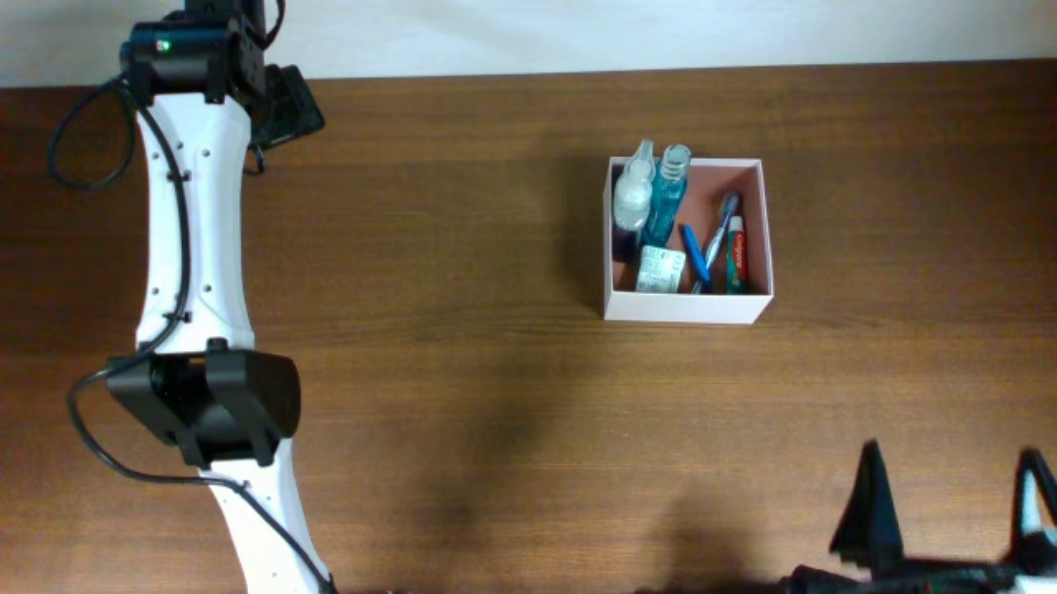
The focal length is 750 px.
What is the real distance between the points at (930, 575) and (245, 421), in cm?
44.5
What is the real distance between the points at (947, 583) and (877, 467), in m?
0.07
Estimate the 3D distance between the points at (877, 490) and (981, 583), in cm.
7.0
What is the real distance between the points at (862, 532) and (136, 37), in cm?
59.0
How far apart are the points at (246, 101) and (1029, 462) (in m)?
0.59
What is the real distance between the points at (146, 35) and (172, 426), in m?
0.27
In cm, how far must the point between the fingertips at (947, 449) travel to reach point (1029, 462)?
4.8
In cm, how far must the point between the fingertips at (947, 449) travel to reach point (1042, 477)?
5.4
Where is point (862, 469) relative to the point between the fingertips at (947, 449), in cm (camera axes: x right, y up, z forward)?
-5.5, -1.3, 0.0
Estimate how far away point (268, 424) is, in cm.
53.7
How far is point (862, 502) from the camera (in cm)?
48.6
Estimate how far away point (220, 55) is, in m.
0.52
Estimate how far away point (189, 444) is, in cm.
55.2
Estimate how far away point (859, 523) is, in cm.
48.5
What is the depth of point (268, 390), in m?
0.52
